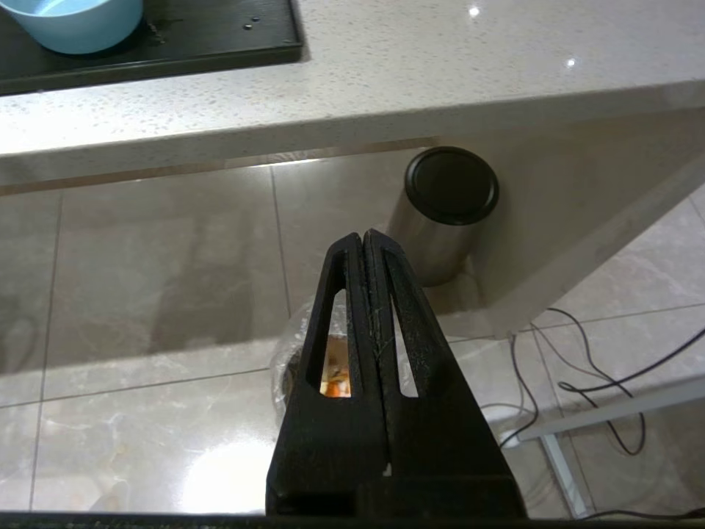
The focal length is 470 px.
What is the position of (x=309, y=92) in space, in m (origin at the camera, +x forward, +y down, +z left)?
(0.399, -0.146, 0.037)

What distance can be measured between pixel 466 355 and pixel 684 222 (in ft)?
2.610

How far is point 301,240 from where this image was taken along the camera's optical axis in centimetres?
129.3

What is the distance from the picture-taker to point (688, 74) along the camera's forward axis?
0.447 metres

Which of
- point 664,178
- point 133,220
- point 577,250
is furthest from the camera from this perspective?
point 133,220

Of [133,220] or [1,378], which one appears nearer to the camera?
[1,378]

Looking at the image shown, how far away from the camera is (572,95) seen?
426mm

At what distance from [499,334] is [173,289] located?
2.740 feet

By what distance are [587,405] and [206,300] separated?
3.172 feet

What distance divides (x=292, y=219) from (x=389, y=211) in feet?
0.908

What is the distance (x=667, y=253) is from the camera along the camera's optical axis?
1356 millimetres

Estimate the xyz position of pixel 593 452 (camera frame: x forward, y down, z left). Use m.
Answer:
(1.113, 0.436, -0.554)

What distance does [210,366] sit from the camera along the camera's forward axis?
1120 mm

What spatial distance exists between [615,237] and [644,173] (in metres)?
0.129

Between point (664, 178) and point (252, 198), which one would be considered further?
point (252, 198)

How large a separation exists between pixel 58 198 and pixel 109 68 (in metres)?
1.112

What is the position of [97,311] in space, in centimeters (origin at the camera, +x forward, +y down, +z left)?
(115.4, 12.0, 64.7)

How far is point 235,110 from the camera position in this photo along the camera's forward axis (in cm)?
38.3

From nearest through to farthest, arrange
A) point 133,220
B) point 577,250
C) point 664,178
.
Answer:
1. point 664,178
2. point 577,250
3. point 133,220

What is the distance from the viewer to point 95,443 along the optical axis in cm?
102.2

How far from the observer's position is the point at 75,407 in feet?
3.446

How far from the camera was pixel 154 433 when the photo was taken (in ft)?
3.420

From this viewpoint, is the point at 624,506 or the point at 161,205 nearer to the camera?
the point at 624,506
